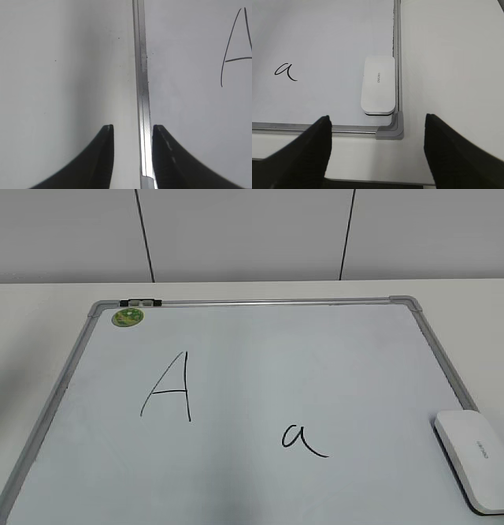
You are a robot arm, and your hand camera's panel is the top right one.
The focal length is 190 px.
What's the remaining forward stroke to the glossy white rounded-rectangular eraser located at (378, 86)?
Roughly 26.2 centimetres ahead of the tips.
